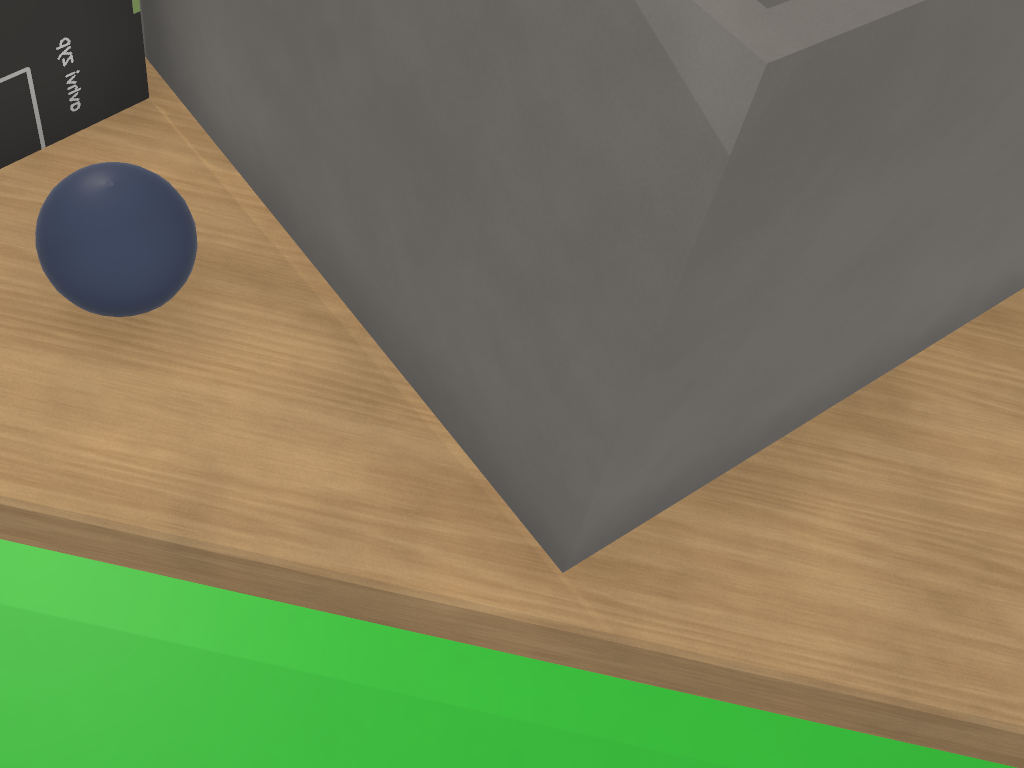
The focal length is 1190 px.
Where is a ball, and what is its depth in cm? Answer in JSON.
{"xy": [116, 239], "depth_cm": 41.2}
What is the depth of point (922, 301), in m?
0.453
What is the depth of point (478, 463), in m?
0.436
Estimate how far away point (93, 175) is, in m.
0.420
